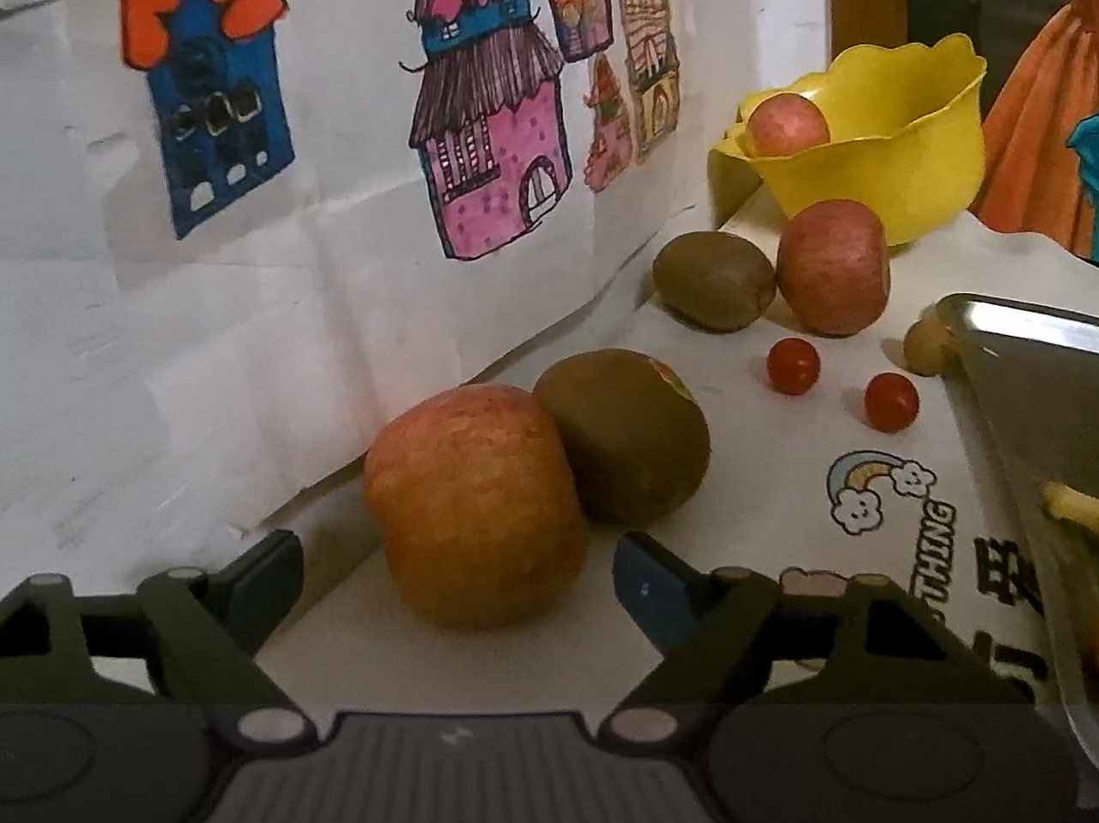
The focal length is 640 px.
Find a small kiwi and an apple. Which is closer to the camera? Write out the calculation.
Small kiwi: pixel (716, 279), depth: about 28.7 cm
Apple: pixel (469, 490), depth: about 15.0 cm
Compare the depths: 15.0 < 28.7
Closer: apple
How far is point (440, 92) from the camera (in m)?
0.18
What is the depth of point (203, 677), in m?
0.07
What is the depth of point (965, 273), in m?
0.34
